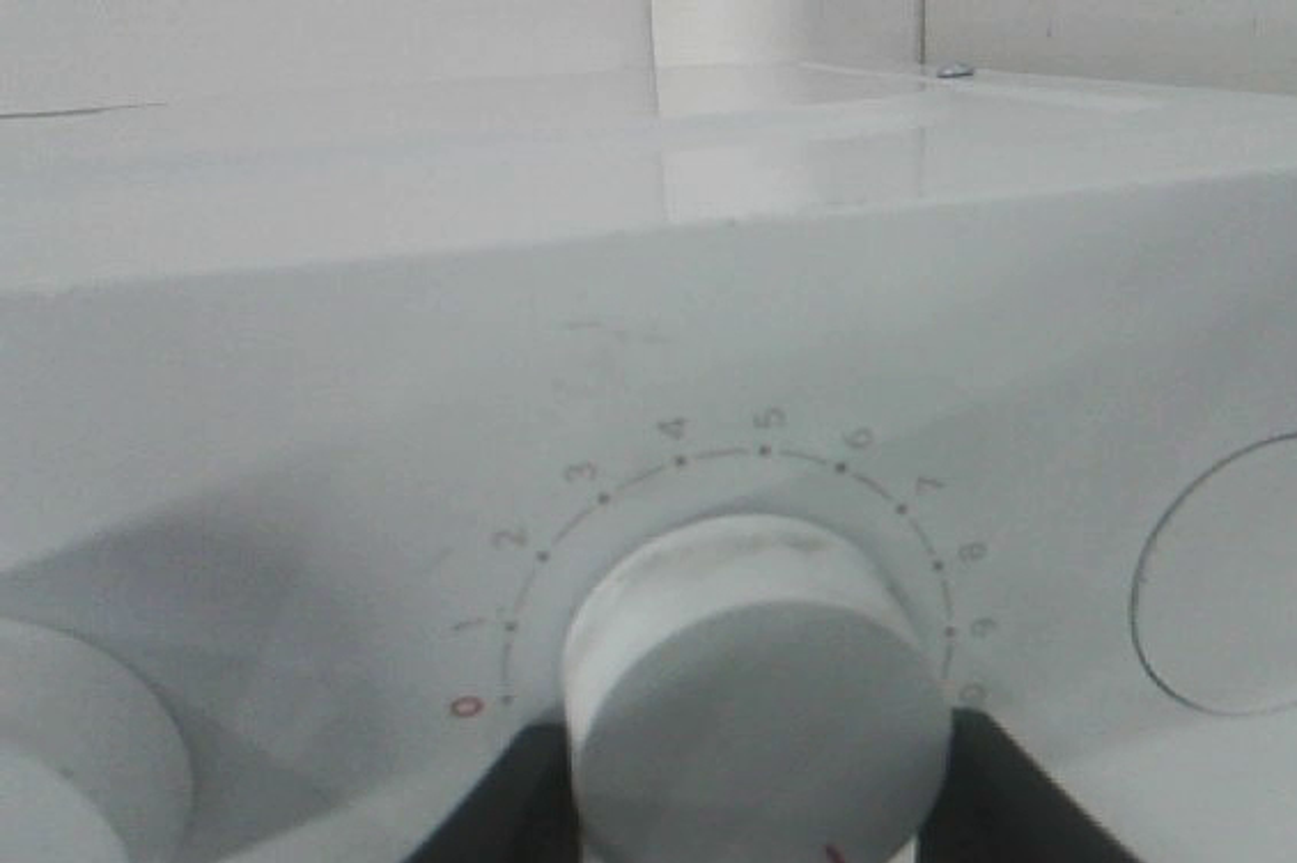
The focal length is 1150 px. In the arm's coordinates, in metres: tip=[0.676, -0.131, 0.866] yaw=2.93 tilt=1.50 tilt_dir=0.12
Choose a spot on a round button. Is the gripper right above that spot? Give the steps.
Round button: pixel (758, 717)
Going straight down, the gripper lands at: (738, 807)
Gap right in the image ≈ 0.003 m
Gap up in the image ≈ 0.018 m
Image right, in the arm's axes = (cos(yaw), sin(yaw)) = (cos(2.93), sin(2.93)) = (-0.978, 0.210)
Image up, in the arm's axes = (-sin(yaw), cos(yaw)) = (-0.210, -0.978)
Move = gap right * image right + gap up * image up = 0.003 * (-0.978, 0.210) + 0.018 * (-0.210, -0.978) = (-0.007, -0.017) m
Target = tip + move = (0.676, -0.131) + (-0.007, -0.017) = (0.669, -0.148) m
Distance to move = sqrt((-0.007)^2 + (-0.017)^2) = 0.018 m
Lined up (within 0.02 m)? 0.018 < 0.02, so yes
